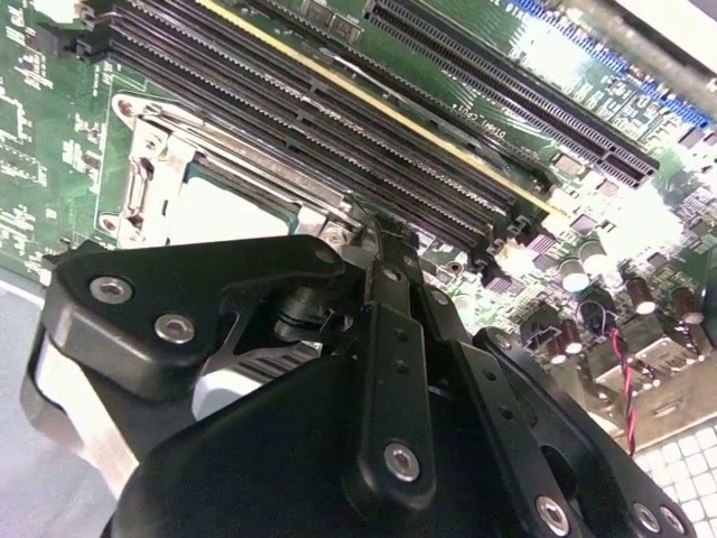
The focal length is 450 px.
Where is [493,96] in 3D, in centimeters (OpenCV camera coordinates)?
(3.6, -4.5, 11.7)

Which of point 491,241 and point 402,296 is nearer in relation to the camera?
point 402,296

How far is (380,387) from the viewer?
0.242 feet

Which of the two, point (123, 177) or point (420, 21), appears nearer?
point (420, 21)

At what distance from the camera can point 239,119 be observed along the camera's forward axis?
5.55 inches

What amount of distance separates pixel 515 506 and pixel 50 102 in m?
0.181

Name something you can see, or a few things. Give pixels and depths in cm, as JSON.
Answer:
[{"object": "cover", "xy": [151, 168], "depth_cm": 15.8}, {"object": "cpu", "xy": [217, 213], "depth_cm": 15.9}]

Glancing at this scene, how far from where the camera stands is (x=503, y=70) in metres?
0.112

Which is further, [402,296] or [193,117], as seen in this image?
[193,117]

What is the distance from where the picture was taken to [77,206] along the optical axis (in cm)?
18.0

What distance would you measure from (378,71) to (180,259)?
7.9 centimetres

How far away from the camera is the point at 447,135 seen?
0.439ft

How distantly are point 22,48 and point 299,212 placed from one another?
0.102 meters

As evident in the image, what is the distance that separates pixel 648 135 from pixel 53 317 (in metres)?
0.147

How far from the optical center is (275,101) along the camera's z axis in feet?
0.442

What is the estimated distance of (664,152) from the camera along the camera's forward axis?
12.6cm

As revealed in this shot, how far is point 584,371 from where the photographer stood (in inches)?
6.87

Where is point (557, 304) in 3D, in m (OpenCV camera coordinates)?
(0.076, 0.014, 0.167)
